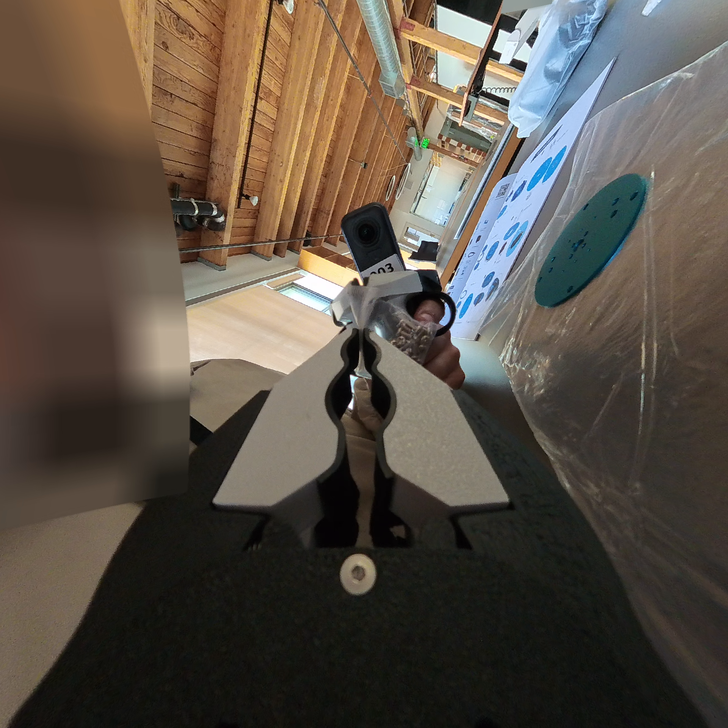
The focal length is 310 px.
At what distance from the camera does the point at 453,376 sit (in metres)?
0.260

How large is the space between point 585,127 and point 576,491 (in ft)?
0.891

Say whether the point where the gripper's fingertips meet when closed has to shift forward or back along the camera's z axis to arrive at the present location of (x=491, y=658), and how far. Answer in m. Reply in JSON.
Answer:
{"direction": "back", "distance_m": 0.111}

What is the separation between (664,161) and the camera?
5.72 inches

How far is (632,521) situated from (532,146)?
0.603 meters

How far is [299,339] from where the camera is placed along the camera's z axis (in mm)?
3391

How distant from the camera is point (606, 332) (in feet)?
0.436

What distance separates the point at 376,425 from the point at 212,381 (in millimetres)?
193

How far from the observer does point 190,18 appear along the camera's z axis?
257.8 centimetres

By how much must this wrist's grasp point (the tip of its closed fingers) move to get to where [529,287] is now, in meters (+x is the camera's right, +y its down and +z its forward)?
(0.128, -0.044, 0.083)

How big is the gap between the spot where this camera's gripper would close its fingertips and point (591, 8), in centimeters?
57.7

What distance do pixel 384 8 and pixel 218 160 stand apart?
331.6 cm

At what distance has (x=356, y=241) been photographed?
11.29 inches

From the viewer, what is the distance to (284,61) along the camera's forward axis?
384.6 cm

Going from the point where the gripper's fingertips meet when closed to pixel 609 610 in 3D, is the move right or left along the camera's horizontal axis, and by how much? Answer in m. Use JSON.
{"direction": "right", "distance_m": 0.040}

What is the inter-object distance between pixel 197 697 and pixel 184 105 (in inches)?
161.86

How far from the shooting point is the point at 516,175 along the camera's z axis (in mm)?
482

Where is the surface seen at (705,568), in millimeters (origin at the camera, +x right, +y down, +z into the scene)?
(76, 45, 68)

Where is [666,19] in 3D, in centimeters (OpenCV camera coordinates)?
(21.2, -24.2, 21.4)

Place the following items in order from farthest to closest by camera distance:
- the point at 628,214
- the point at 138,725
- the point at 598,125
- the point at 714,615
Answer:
the point at 598,125 → the point at 628,214 → the point at 714,615 → the point at 138,725

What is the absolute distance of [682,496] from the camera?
78 mm

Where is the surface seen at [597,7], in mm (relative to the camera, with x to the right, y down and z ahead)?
(292, -446, 382)

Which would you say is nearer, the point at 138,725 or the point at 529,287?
the point at 138,725

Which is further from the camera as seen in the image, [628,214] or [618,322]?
[628,214]

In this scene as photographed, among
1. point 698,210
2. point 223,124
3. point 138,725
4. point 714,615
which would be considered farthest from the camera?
point 223,124

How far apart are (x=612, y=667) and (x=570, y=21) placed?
0.660 metres

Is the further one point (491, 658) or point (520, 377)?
point (520, 377)
